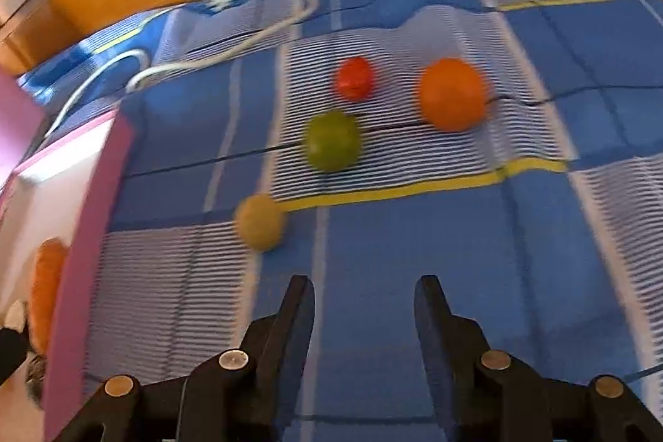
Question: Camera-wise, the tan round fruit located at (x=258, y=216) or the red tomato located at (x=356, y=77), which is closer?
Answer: the tan round fruit

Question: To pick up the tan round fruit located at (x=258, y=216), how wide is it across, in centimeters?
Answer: 2.6 centimeters

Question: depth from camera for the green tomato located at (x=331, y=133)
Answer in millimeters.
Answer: 198 millimeters

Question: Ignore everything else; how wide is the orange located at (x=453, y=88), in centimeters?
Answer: 3.6 centimeters

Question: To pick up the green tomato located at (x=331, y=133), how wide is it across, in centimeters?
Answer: 3.0 centimeters

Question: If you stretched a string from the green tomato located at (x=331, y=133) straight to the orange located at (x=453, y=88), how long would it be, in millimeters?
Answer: 67 millimeters

